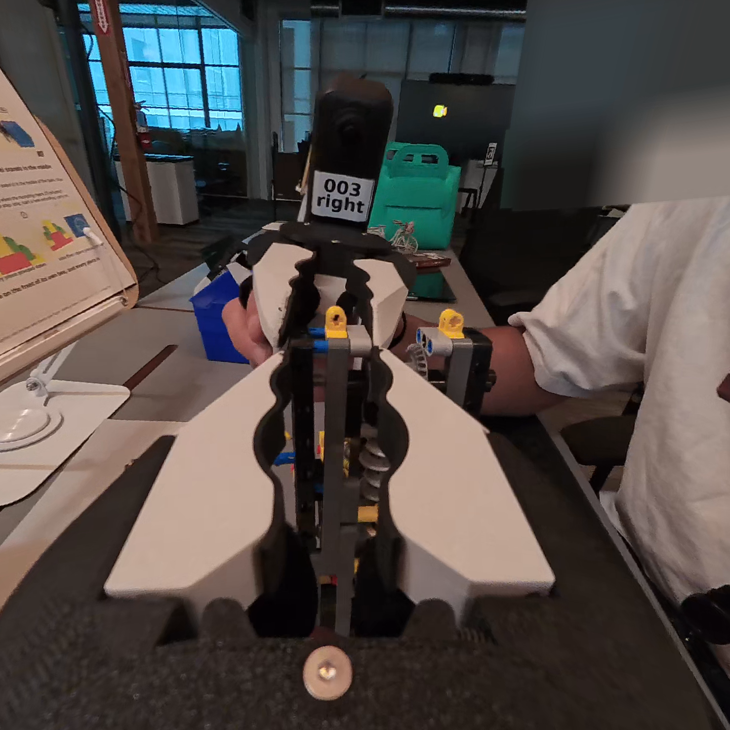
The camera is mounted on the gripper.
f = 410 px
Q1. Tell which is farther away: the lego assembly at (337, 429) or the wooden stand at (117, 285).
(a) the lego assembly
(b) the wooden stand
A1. b

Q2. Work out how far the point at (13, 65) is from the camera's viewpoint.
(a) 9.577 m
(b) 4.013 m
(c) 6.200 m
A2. b

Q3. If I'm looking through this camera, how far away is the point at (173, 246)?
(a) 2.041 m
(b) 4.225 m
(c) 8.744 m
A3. b

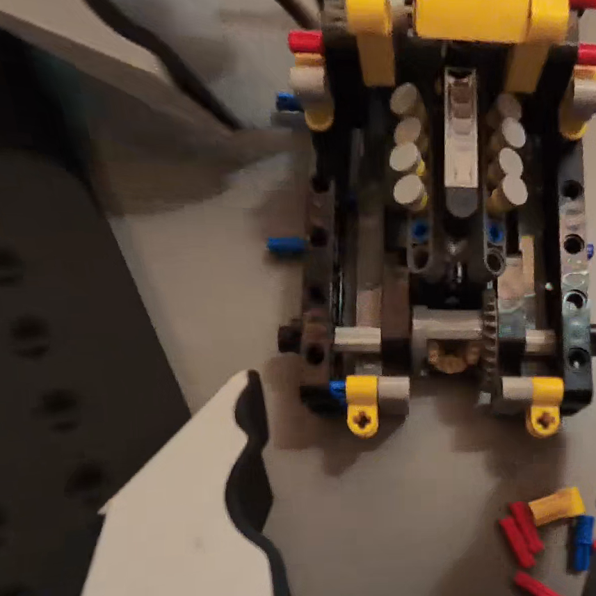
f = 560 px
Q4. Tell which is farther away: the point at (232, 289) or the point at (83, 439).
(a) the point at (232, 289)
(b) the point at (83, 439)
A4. a

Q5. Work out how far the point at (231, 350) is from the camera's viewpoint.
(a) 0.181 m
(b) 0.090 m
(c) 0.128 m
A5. a

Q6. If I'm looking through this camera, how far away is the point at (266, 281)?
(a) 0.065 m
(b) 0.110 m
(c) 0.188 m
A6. c

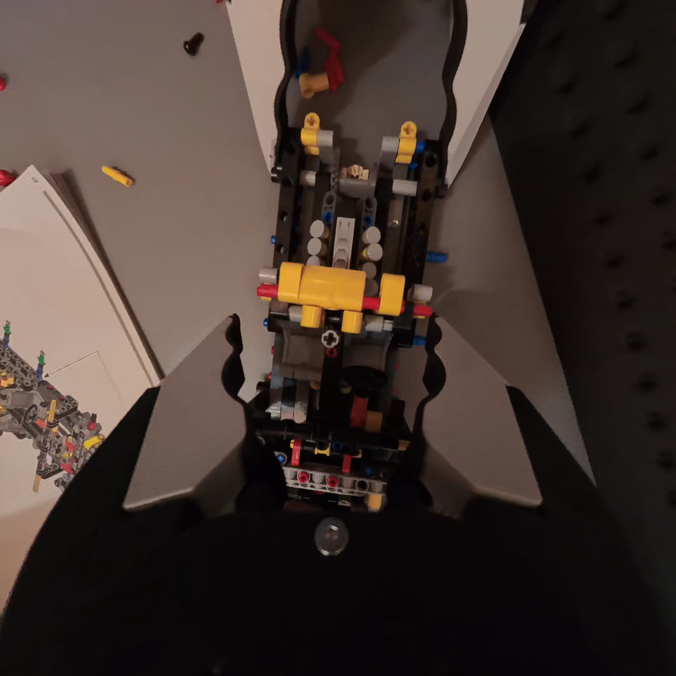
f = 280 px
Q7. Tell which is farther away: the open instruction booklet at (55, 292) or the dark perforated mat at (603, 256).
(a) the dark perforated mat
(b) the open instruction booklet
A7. b

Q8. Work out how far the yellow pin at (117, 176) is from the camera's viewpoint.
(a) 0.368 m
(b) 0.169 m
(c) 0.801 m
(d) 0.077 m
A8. b

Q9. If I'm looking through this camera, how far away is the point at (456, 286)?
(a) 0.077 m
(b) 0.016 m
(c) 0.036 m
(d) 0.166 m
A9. d

